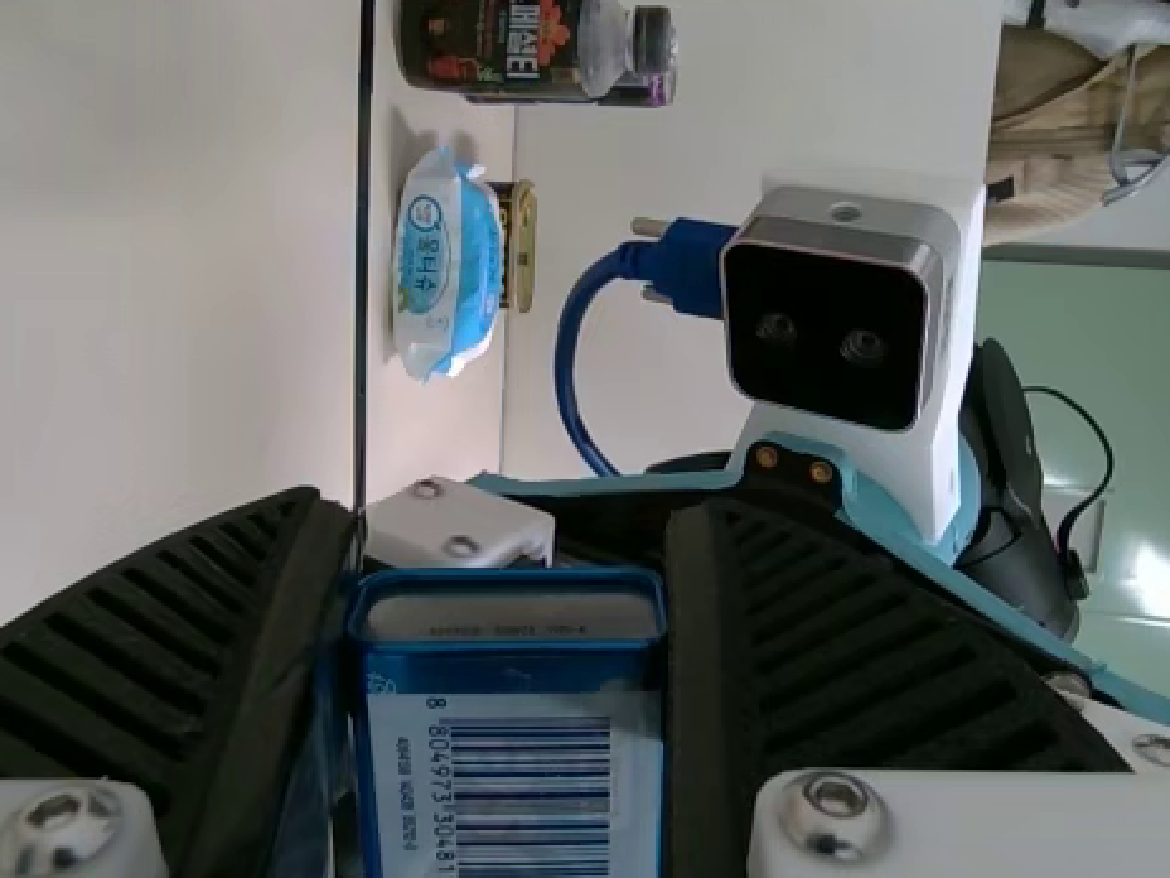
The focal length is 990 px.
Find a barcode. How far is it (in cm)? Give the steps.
Location: (533, 775)
Edge pixels: (455, 803), (611, 803)
Apparent size = 611 - 455 = 156 px
Real size: about 1.8 cm
Distance from the camera = focal length * real size / apparent size = 990 * 1.8 / 156 = 11.4 cm
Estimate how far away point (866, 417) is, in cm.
22.1
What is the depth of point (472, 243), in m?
0.635
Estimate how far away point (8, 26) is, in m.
0.318
